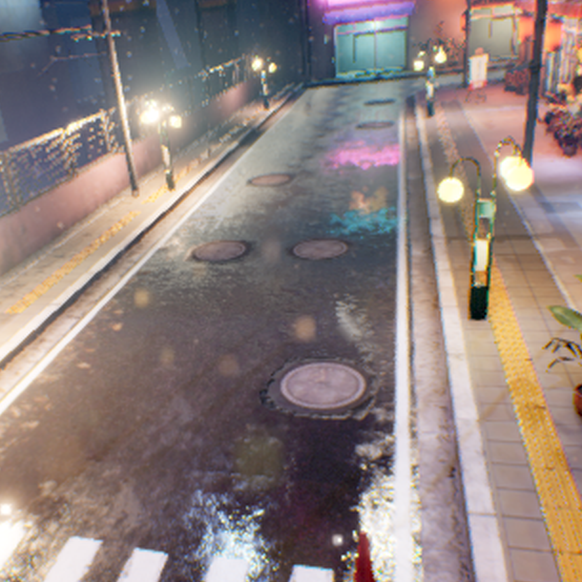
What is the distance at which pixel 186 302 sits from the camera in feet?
34.4

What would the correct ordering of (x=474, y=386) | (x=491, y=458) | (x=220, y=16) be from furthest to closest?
1. (x=220, y=16)
2. (x=474, y=386)
3. (x=491, y=458)

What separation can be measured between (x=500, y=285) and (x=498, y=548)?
17.4 ft

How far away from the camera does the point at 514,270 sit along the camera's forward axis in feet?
33.8

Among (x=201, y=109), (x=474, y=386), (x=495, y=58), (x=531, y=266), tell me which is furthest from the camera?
(x=495, y=58)

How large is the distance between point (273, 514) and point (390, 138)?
17913 millimetres

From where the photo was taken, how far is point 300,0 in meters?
37.0

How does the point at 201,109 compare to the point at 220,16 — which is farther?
the point at 220,16

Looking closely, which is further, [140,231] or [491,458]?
[140,231]

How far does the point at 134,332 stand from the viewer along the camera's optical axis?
9.52m

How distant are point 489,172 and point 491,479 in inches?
445

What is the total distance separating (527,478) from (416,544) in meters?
1.25

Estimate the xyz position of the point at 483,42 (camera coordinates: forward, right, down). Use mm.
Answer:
(40141, 11520, -15224)

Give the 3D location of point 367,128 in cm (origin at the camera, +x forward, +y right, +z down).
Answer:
(2385, 270, -608)

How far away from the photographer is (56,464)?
6.62 metres

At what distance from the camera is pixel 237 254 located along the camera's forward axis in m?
12.5

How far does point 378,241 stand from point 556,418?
6375mm

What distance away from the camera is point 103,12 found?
578 inches

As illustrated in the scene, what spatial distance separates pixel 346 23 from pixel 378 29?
195cm

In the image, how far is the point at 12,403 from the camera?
7.81 m

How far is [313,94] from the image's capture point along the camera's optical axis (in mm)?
34940

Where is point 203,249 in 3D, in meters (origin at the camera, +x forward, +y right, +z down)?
(12.93, -1.94, -0.88)

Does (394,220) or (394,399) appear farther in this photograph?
(394,220)
